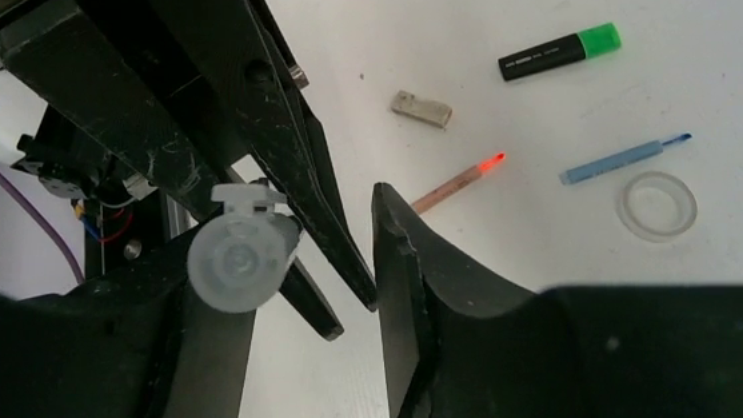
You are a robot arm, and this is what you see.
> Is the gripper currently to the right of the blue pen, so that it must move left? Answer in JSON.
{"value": false}
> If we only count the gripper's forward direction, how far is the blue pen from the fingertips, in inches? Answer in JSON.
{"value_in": 6.9}
